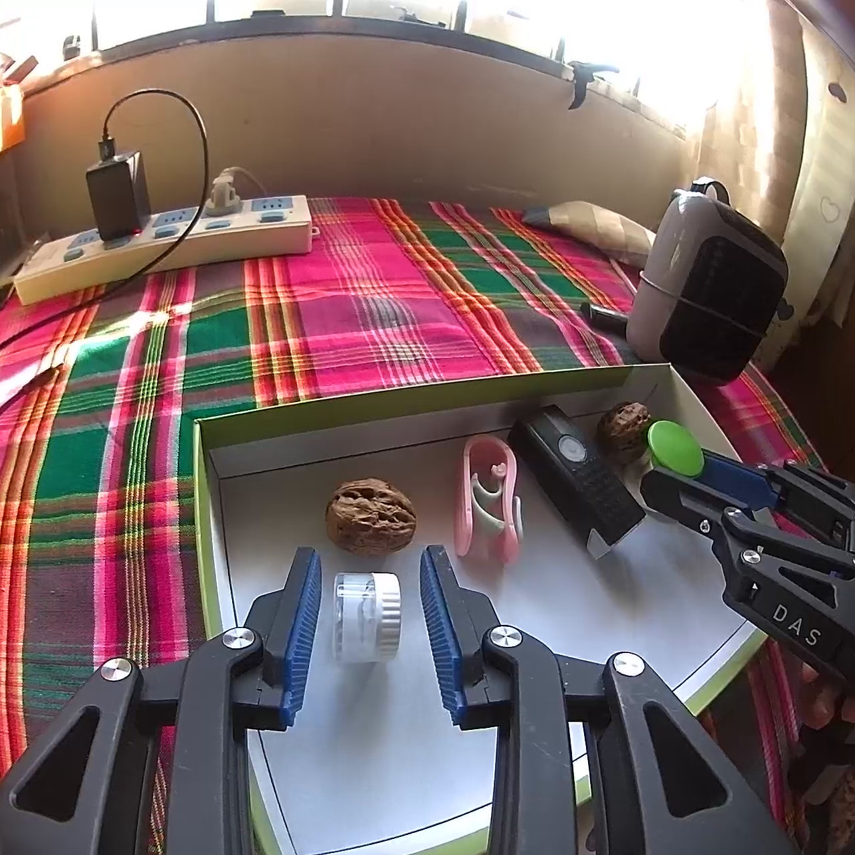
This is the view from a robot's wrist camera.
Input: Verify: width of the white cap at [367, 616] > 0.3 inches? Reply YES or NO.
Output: YES.
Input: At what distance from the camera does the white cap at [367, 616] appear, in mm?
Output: About 106 millimetres from the camera.
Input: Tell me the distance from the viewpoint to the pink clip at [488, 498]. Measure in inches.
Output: About 5.8 inches from the camera.
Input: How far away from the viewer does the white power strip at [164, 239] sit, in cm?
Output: 24.5 centimetres or so.
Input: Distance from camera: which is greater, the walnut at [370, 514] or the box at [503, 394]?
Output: The box sits farther back.
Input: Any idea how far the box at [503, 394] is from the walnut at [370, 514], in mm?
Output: approx 79 millimetres
